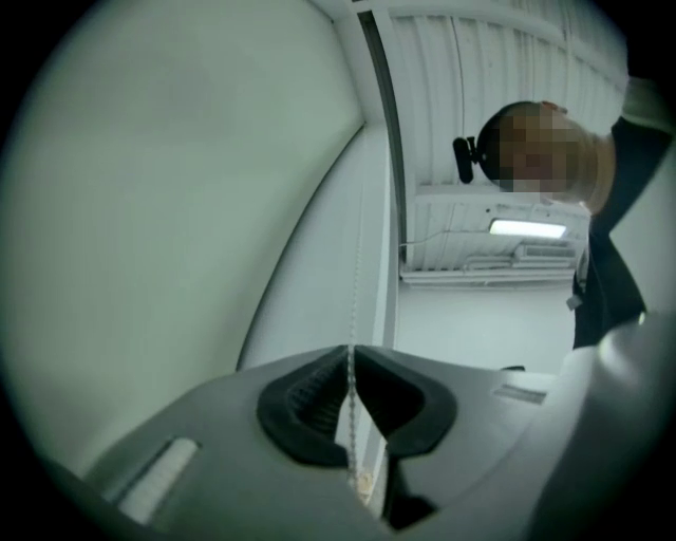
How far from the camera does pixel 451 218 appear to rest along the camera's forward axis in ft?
5.504

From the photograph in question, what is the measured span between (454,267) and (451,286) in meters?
0.329

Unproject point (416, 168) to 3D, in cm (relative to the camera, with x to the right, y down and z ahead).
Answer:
(72.3, -96.6, 133.0)

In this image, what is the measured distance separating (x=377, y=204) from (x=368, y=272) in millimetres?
153

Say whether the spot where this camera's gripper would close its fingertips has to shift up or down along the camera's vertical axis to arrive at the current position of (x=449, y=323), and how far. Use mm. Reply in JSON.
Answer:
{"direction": "down", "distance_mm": 812}

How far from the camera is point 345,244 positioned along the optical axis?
0.818 feet

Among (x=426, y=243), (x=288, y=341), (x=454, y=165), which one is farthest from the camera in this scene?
(x=426, y=243)

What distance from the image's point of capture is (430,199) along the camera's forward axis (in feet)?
4.599

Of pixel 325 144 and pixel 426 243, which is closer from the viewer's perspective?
pixel 325 144

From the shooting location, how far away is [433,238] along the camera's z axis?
199.2 cm

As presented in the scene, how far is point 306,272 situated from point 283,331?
0.092m

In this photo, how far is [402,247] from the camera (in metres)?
2.228

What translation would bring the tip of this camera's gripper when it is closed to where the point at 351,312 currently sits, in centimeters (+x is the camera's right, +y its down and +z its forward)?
(0.2, 0.1, 7.5)

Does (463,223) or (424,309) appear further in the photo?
(424,309)

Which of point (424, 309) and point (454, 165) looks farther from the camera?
point (424, 309)

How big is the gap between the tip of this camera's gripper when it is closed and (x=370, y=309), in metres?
0.074

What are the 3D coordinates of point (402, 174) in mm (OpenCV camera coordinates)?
(560, -861, 1310)

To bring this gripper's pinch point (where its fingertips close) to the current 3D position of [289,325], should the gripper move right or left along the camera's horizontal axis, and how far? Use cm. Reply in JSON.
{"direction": "left", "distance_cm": 7.7}

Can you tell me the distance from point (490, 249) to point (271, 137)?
2.846 meters

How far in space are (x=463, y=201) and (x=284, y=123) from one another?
1.770 metres

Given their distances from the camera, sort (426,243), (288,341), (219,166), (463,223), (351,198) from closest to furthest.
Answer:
1. (219,166)
2. (288,341)
3. (351,198)
4. (463,223)
5. (426,243)

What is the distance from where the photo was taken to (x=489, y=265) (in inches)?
75.30

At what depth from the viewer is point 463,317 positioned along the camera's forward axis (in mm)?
2045

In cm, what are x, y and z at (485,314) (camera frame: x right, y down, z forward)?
(221.5, 74.0, 192.6)

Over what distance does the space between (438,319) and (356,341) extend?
8.456 ft

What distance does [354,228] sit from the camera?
0.265m

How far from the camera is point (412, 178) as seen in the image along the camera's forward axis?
122.3 centimetres
